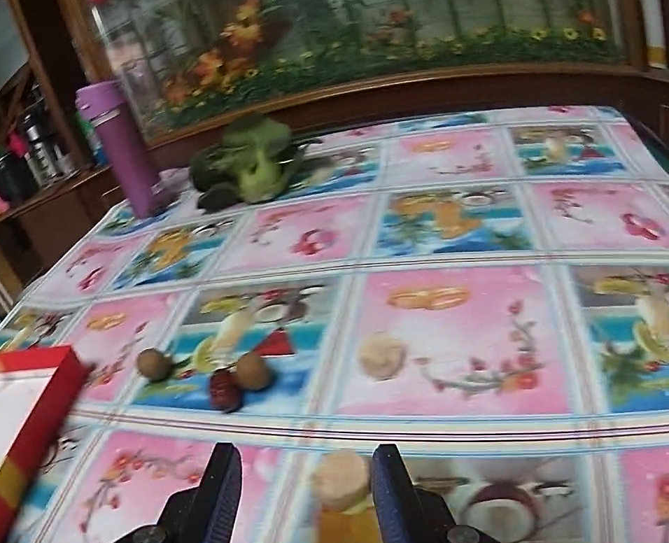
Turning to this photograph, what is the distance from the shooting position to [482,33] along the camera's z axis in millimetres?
1144

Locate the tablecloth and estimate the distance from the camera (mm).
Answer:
(458, 346), 237 mm

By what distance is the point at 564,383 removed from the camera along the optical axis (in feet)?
0.640

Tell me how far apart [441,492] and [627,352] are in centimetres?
13.5

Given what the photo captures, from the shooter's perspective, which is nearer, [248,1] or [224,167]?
[224,167]

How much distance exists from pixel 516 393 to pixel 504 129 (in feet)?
1.341

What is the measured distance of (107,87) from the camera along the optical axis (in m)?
0.500

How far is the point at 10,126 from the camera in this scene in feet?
5.262

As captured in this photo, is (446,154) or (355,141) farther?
(355,141)

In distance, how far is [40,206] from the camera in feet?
4.668

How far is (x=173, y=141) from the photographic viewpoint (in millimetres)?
1380

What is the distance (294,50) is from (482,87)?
600mm

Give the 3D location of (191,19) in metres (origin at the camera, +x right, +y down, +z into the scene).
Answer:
(-0.453, -0.870, 1.221)

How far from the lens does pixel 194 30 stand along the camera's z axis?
48.84 inches

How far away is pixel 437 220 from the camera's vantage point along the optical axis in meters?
0.364

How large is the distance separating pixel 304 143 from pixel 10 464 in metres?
0.448

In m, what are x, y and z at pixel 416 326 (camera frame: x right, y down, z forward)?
(0.050, 0.033, 0.258)

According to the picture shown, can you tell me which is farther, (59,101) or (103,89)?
(59,101)
